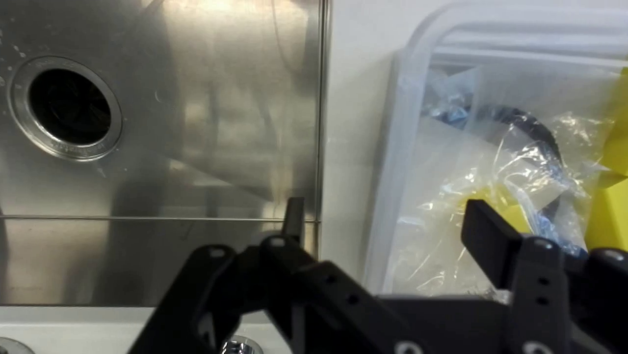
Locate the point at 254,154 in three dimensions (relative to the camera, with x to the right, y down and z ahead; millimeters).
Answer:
(-74, -28, 430)

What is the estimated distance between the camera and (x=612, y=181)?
223 mm

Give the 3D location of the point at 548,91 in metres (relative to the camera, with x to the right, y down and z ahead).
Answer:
(0.143, -0.053, 0.222)

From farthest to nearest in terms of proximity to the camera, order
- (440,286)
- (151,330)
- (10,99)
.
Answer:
(10,99)
(440,286)
(151,330)

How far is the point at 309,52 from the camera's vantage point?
37.9 cm

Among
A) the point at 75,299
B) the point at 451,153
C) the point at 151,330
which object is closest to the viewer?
the point at 151,330

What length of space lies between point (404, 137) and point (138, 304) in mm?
338

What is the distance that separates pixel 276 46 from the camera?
14.79 inches

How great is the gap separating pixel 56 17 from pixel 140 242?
0.26 metres

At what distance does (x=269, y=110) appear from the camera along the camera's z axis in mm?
406

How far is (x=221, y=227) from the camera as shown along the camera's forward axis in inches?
18.08

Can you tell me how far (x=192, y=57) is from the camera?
0.38m

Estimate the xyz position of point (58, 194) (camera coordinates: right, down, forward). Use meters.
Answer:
(-0.326, 0.020, 0.455)

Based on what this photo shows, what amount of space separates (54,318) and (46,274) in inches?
3.75

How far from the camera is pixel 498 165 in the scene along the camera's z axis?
0.742 ft

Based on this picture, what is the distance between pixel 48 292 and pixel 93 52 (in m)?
0.25

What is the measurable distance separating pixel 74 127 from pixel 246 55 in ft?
0.74

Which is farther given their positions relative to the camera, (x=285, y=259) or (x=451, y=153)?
(x=451, y=153)

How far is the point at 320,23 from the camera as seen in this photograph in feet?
1.20

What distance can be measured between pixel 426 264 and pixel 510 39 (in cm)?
15.0

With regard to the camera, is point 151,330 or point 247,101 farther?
point 247,101

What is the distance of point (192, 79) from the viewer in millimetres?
391
